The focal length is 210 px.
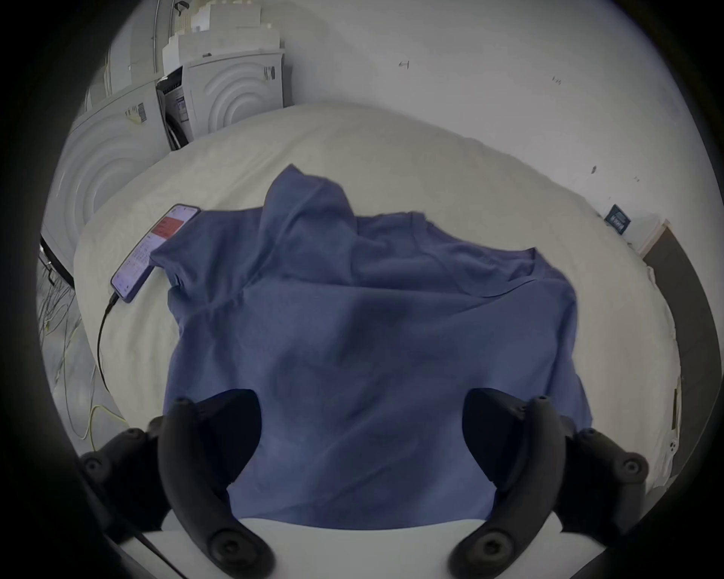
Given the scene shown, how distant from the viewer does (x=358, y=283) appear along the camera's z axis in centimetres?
17.5

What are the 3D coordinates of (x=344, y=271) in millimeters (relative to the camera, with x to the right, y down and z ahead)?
(-15, -15, 173)

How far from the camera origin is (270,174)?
0.916 feet

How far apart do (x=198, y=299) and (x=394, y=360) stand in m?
0.174

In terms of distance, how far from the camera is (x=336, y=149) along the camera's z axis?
34.9cm

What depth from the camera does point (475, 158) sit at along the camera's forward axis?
0.444 metres

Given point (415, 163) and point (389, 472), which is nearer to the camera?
point (389, 472)

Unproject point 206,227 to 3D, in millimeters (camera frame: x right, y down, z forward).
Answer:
(-173, -70, 189)

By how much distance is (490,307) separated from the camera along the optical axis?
7.00 inches

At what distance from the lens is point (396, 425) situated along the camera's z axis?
0.125 meters

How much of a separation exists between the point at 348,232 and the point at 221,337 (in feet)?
0.456

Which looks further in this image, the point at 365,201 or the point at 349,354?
the point at 365,201

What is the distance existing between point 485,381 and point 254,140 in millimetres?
595

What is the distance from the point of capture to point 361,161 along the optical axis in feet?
1.064

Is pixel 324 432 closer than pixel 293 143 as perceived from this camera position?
Yes

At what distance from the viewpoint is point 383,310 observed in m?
0.163

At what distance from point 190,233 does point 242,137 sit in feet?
1.334

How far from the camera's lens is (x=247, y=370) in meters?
0.134

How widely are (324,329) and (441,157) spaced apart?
0.452 m

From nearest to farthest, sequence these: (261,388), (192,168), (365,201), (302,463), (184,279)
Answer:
1. (302,463)
2. (261,388)
3. (184,279)
4. (365,201)
5. (192,168)

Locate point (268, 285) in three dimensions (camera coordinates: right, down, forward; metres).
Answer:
(-0.078, -0.004, 0.167)

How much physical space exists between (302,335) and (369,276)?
7.2 centimetres

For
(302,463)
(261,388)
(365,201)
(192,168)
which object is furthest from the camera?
(192,168)
